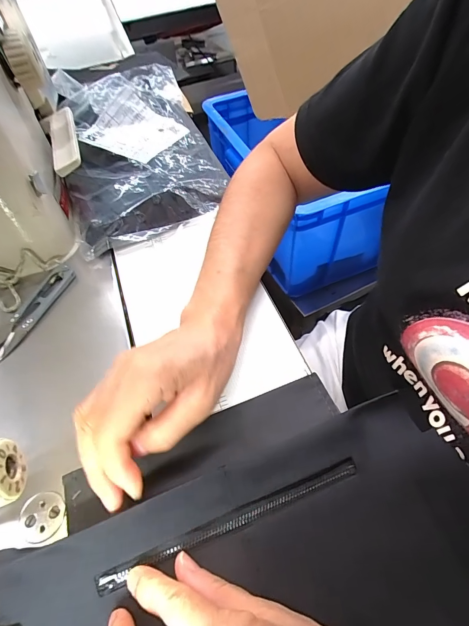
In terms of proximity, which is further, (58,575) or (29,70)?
(29,70)

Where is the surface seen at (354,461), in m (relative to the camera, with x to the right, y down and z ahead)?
(0.074, 0.092, 0.208)

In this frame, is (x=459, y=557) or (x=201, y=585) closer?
(x=201, y=585)

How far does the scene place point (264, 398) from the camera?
9.40 inches

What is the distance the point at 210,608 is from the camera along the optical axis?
14.7cm

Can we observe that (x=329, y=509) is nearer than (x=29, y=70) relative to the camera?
Yes

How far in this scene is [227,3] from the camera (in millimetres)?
514

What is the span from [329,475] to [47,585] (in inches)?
6.49

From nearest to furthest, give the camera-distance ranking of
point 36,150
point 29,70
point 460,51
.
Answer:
point 460,51 → point 29,70 → point 36,150

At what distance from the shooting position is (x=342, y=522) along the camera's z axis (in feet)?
0.647

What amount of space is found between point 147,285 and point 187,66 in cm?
244.1

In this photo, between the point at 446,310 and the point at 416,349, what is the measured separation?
0.110ft

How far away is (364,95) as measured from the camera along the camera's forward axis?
0.797 ft

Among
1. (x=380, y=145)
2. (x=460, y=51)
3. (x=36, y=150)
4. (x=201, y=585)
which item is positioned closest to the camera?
(x=201, y=585)

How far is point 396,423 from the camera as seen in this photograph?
0.216 metres

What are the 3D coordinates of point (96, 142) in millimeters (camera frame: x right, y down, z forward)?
(-150, -185, 365)

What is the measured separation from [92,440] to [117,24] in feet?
2.851

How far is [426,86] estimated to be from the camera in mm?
206

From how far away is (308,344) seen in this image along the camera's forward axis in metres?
0.464

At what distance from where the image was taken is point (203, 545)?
19.1 cm

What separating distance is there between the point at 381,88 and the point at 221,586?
12.43 inches

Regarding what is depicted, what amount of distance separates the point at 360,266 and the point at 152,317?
411 millimetres

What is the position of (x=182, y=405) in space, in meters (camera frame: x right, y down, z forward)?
(-0.030, 0.053, 0.192)
